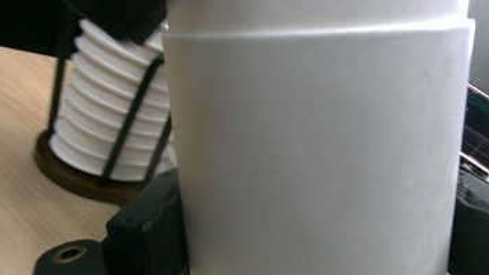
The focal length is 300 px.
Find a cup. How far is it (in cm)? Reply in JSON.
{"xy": [318, 172], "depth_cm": 5.2}
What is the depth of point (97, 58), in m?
0.202
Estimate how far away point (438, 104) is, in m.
0.054
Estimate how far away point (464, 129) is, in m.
1.712
